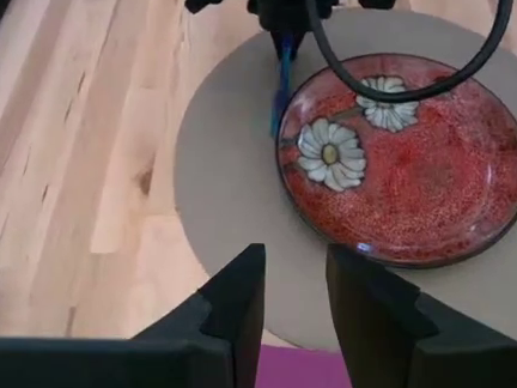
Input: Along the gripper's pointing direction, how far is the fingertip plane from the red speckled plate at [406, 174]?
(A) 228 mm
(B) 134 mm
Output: A
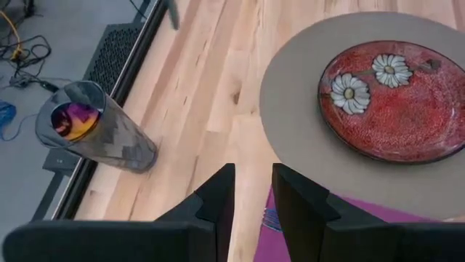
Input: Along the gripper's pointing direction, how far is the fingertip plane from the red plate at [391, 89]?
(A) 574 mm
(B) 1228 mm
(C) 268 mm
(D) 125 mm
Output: C
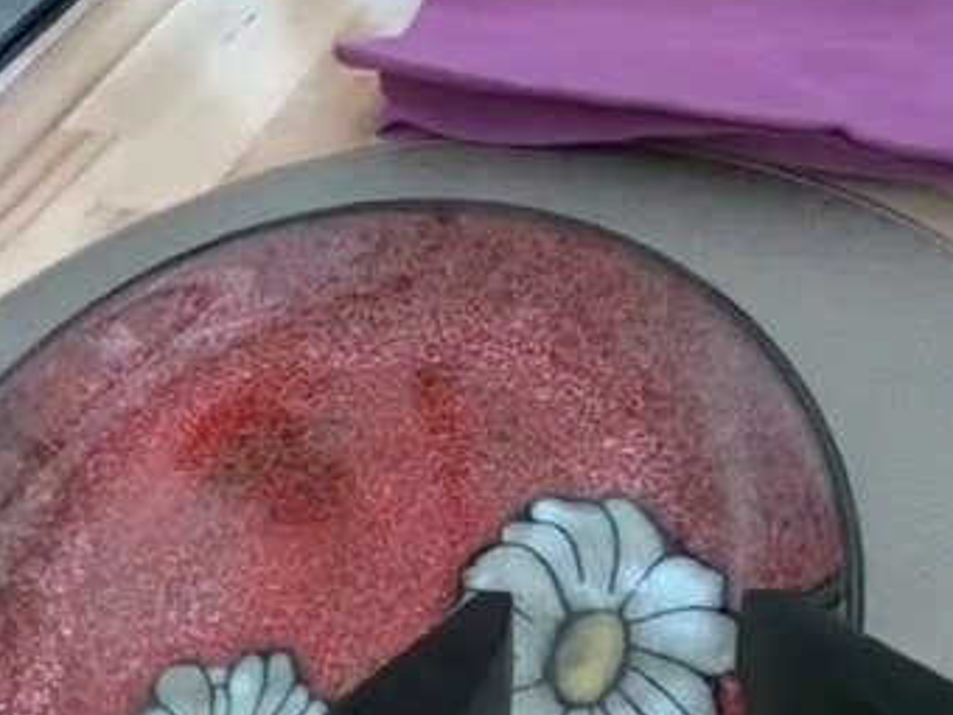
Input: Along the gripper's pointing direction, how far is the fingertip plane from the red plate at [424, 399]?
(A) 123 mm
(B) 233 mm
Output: A
